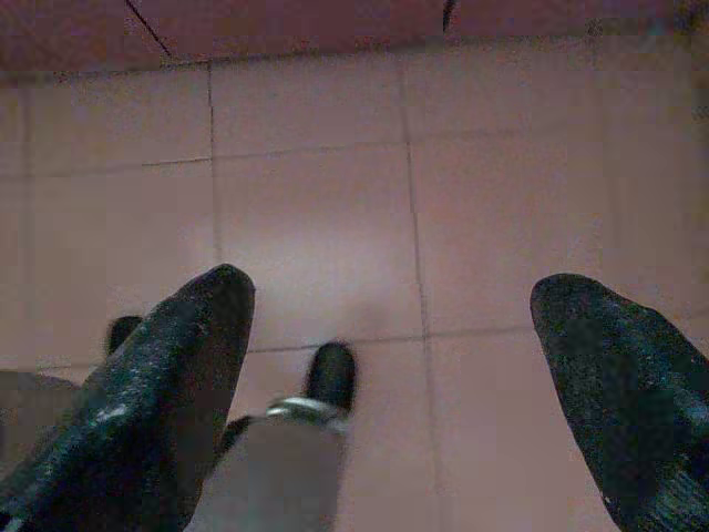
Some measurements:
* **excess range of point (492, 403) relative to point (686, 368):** 58.0 centimetres.
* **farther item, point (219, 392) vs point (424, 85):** Point (424, 85).
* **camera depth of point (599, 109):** 69.8 centimetres.
